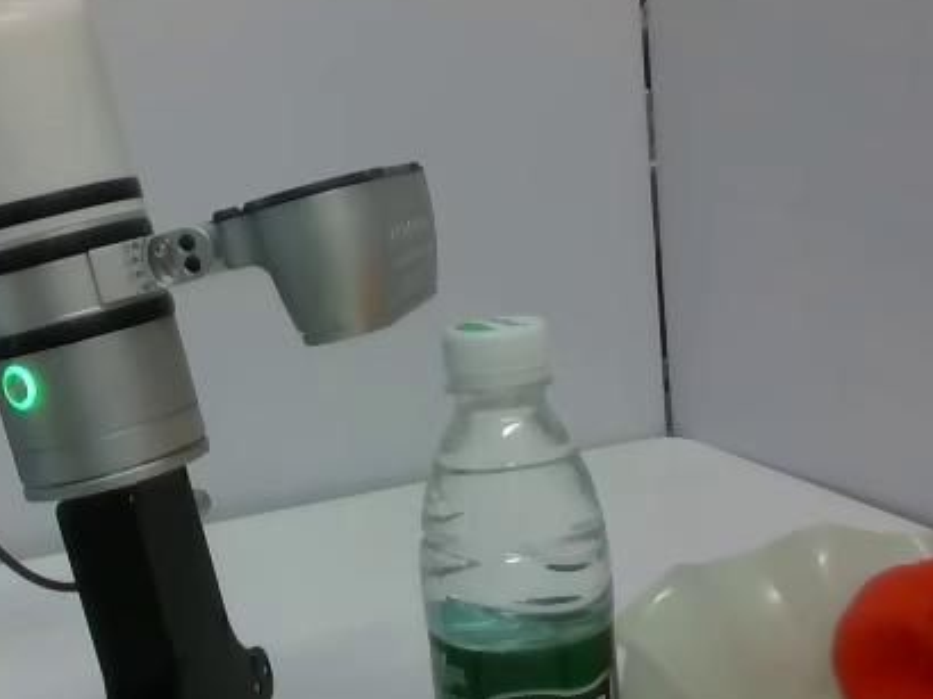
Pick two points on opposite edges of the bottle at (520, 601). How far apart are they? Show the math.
Actual size ≈ 5.7 cm
Opposite edges: (427, 610), (610, 593)
Apparent size = √((610 − 427)² + (610 − 593)²) = 184 px
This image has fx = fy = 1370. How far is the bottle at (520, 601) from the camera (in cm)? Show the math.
Distance from the camera = focal length × actual size ÷ apparent size = 1370 × 5.7 ÷ 184 = 42.4 cm
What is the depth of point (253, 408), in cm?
88.8
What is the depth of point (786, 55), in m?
0.761
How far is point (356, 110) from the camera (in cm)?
85.8
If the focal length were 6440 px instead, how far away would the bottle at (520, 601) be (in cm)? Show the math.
Distance from the camera = focal length × actual size ÷ apparent size = 6440 × 5.7 ÷ 184 = 199.5 cm
